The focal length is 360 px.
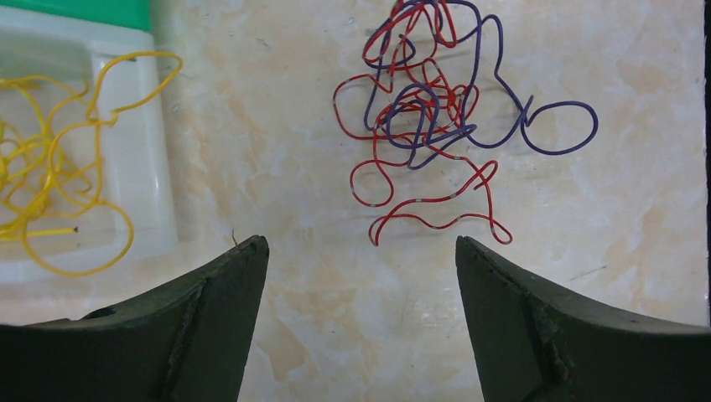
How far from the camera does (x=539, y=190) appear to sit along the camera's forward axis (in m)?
0.20

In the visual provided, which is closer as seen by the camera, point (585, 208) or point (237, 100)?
point (585, 208)

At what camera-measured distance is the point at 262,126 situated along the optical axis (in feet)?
0.71

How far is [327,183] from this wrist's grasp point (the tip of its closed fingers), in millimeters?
75

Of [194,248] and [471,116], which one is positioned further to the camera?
[194,248]

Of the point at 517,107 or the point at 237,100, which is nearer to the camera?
the point at 517,107

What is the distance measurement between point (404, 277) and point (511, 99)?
11.7 centimetres

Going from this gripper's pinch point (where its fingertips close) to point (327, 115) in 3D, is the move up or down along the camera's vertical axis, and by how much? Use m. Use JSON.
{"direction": "up", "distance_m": 0.069}

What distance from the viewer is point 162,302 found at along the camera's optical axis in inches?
3.25

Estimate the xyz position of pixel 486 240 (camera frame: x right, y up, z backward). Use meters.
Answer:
(0.071, -0.023, -0.206)

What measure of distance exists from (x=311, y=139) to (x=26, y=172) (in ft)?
0.63

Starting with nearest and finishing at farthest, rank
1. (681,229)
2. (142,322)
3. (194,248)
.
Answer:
1. (142,322)
2. (681,229)
3. (194,248)

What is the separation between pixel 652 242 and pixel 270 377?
23.9cm

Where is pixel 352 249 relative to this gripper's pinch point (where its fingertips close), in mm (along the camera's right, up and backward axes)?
(-5, -10, -68)

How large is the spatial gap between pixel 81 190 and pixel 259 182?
12.0 centimetres

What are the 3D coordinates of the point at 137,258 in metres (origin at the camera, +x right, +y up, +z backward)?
(-0.118, -0.030, -0.189)

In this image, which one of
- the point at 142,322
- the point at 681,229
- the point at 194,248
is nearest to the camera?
the point at 142,322

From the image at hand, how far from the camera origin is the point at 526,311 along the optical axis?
0.09m

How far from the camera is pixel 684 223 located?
0.19 metres

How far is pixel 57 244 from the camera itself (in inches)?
6.94

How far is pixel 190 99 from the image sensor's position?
8.71 inches

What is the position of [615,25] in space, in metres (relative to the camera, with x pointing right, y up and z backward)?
(0.132, 0.091, -0.185)

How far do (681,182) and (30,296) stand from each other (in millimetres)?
416

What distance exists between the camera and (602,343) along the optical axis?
0.06 meters

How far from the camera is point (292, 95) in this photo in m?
0.21

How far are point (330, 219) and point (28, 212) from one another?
7.49 inches

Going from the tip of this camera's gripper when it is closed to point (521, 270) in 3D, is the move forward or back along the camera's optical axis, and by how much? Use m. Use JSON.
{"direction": "back", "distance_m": 0.042}
